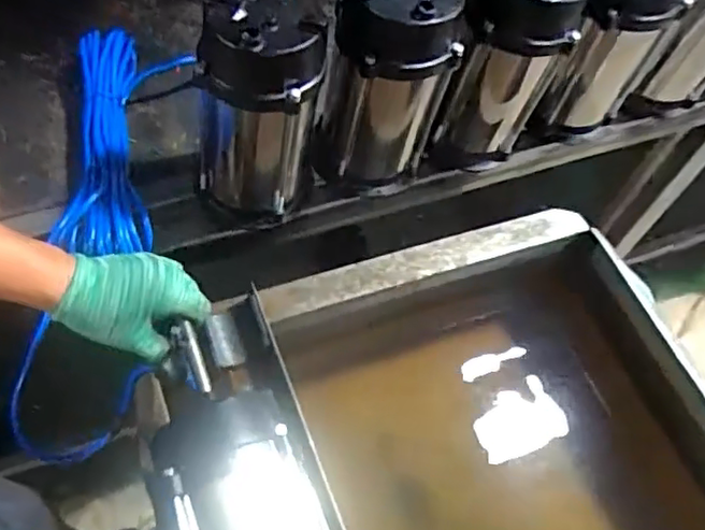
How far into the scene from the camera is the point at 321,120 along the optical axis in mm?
875

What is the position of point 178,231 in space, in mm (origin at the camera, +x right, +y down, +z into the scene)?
(-204, -39, 781)

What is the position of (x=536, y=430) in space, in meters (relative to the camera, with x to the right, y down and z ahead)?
(0.224, 0.202, 0.856)

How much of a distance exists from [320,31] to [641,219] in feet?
2.895

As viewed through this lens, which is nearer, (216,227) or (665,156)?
(216,227)

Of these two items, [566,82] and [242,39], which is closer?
[242,39]

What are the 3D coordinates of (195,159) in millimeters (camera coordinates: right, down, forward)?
(-194, -130, 819)

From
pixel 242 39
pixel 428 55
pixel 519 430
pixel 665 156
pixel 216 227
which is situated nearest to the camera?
pixel 242 39

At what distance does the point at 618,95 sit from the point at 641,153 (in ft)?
1.408

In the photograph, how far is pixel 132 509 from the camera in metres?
1.312

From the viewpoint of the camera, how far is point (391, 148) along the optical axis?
2.920 feet

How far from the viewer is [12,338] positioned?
47.43 inches

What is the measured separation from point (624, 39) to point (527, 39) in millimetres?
154

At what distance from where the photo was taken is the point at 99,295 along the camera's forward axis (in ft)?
1.833

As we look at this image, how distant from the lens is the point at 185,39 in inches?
37.40

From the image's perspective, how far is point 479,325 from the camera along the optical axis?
955 mm

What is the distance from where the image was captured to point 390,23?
0.656 m

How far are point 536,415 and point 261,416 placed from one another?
1.419ft

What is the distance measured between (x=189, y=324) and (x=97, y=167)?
266mm

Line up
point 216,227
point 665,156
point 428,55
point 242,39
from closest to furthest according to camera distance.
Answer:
point 242,39, point 428,55, point 216,227, point 665,156

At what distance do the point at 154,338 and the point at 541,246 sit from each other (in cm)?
48.2

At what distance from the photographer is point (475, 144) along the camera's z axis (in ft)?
2.846
